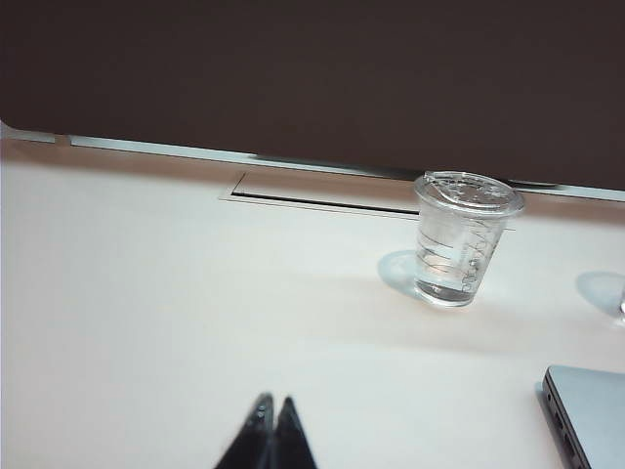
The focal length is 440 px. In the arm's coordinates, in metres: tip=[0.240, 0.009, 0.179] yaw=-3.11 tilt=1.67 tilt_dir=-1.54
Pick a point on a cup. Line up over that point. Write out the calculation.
Cup: at (465, 207)
Spot straight below the gripper: below the image
Offset right in the image ≈ 0.131 m
Offset up in the image ≈ 0.277 m
Image right, in the arm's axes = (cos(yaw), sin(yaw)) = (cos(-3.11), sin(-3.11)) = (-1.000, -0.032)
Image up, in the arm's axes = (-sin(yaw), cos(yaw)) = (0.032, -1.000)
Move = offset right × image right + offset up × image up = 0.131 × (-1.000, -0.032) + 0.277 × (0.032, -1.000) = (-0.122, -0.281) m
Goal = tip + move = (0.240, 0.009) + (-0.122, -0.281) = (0.118, -0.272) m
Distance to move = √((-0.122)² + (-0.281)²) = 0.306 m
Lined up already (within 0.02 m)? 0.306 ≥ 0.02, so no
